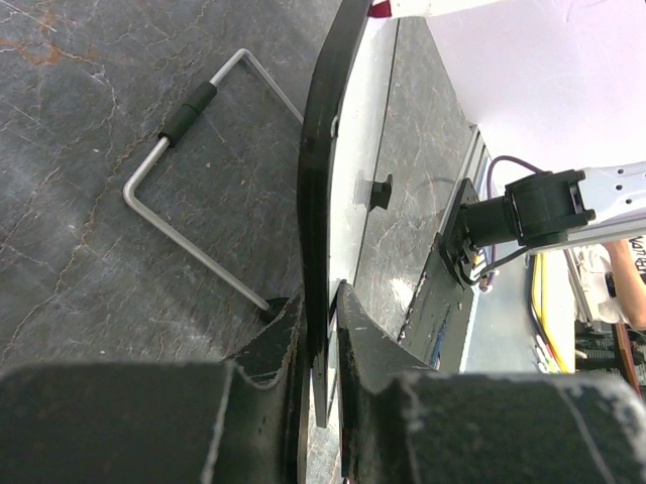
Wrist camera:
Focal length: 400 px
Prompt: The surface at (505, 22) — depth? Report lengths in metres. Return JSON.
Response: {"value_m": 0.636}

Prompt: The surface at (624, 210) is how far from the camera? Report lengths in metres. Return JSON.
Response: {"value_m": 0.435}

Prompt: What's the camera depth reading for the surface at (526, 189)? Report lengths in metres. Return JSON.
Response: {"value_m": 0.477}

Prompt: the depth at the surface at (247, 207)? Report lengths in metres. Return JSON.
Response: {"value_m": 0.252}

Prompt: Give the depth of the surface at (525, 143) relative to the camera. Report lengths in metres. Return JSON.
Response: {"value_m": 0.763}

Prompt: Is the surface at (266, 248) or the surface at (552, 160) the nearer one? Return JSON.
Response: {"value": "surface at (266, 248)"}

